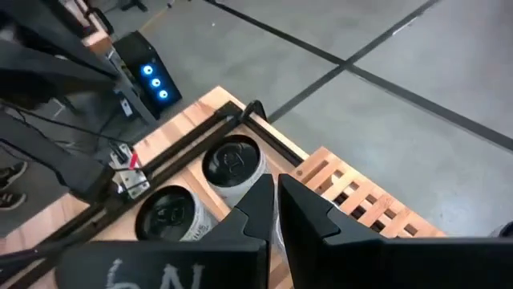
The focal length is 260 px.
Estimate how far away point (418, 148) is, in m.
1.413
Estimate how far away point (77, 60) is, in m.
0.151
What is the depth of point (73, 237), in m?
0.585
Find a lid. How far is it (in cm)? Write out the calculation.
Pixel: (232, 157)
Endpoints: (206, 179), (256, 143)
Size in pixels = √((256 - 206)² + (179 - 143)²) = 62 px
Physical size ≈ 5.3 cm
Depth = focal length × physical size / size in pixels = 260 × 5.3 / 62 = 22.2 cm
